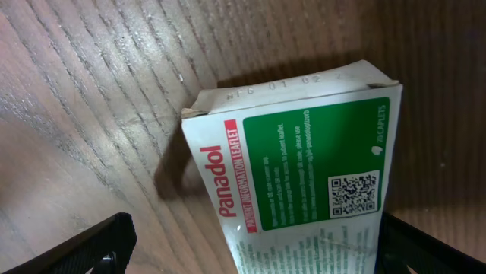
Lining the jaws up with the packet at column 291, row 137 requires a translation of 13 mm to the right and 45 mm up.
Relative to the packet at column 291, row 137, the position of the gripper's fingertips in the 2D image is lower.
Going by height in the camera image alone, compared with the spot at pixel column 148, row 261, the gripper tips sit higher.
